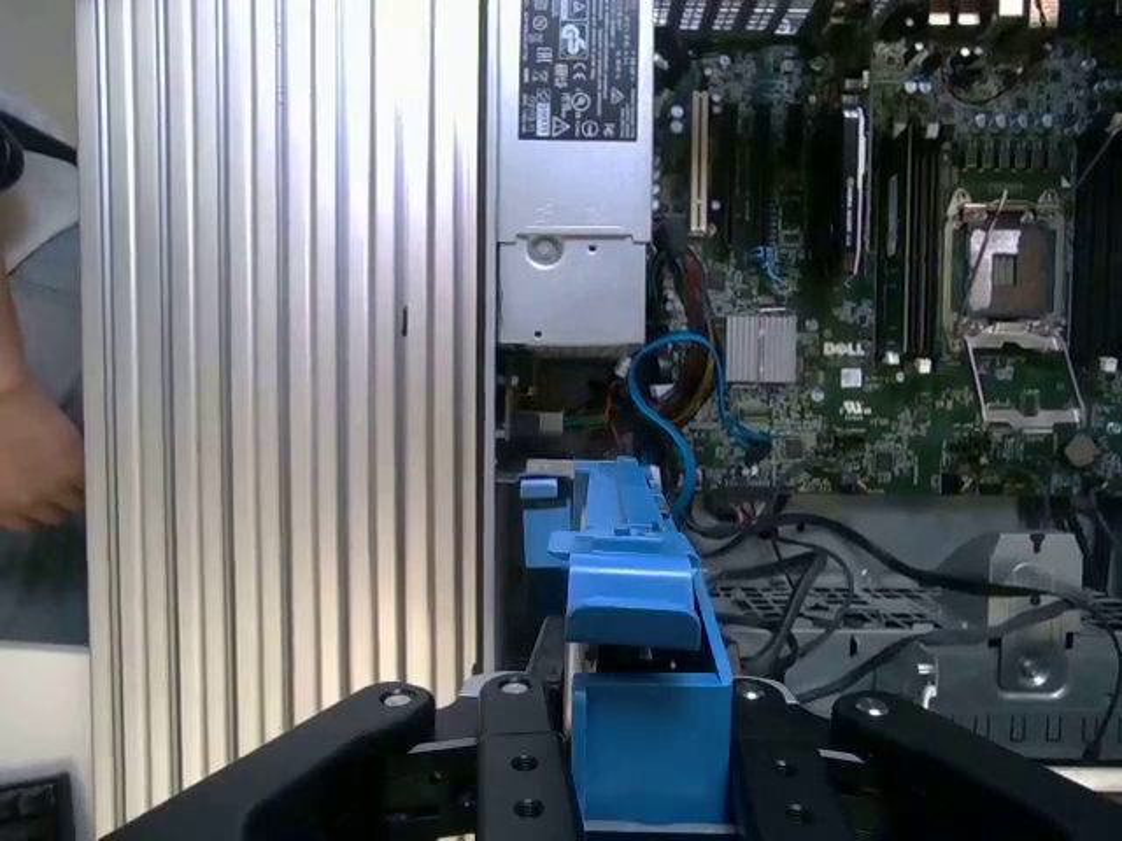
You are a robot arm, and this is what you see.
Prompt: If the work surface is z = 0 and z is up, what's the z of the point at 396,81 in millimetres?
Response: about 0 millimeters

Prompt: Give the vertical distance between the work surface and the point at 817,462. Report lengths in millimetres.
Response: about 28 millimeters

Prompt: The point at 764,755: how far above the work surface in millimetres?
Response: about 372 millimeters

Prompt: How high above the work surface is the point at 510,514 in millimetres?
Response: about 138 millimeters

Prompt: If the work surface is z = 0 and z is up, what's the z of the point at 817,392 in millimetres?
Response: about 35 millimeters

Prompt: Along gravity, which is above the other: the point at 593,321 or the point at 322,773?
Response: the point at 322,773

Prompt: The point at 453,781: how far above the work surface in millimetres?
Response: about 366 millimeters

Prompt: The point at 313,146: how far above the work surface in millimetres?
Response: about 0 millimeters

